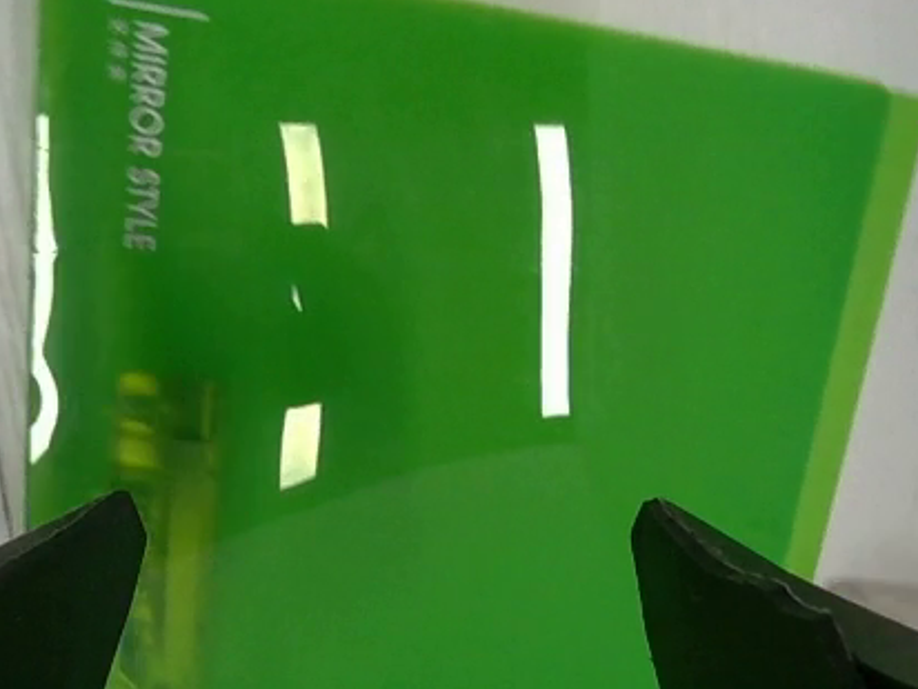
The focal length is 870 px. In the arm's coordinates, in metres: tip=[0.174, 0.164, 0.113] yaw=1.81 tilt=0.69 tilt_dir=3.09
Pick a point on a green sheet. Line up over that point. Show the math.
Green sheet: pixel (418, 283)
Spot straight below the gripper: (320, 400)
Gap right in the image ≈ 0.027 m
Gap up in the image ≈ 0.032 m
Image right, in the arm's axes = (cos(yaw), sin(yaw)) = (cos(1.81), sin(1.81)) = (-0.237, 0.972)
Image up, in the arm's axes = (-sin(yaw), cos(yaw)) = (-0.972, -0.237)
Move = gap right × image right + gap up × image up = 0.027 × (-0.237, 0.972) + 0.032 × (-0.972, -0.237) = (-0.038, 0.019) m
Target = tip + move = (0.174, 0.164) + (-0.038, 0.019) = (0.136, 0.183) m
Length of the move = √((-0.038)² + 0.019²) = 0.042 m
Already lined up (within 0.02 m)? 0.042 ≥ 0.02, so no
